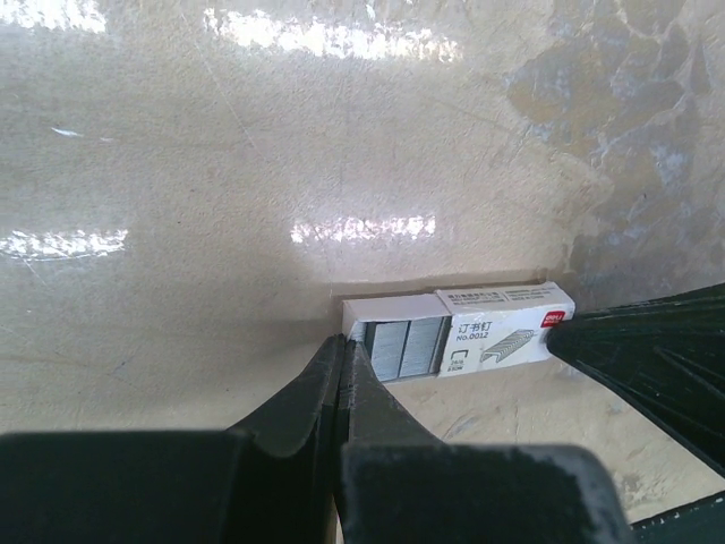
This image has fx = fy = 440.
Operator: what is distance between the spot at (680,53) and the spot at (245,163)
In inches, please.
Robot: 6.7 inches
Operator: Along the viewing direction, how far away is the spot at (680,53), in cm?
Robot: 16.9 centimeters
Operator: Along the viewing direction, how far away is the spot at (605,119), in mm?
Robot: 168 millimeters
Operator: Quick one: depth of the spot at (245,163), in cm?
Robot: 13.1 centimeters
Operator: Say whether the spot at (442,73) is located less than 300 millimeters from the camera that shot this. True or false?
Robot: true
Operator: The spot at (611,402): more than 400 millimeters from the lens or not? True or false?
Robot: false
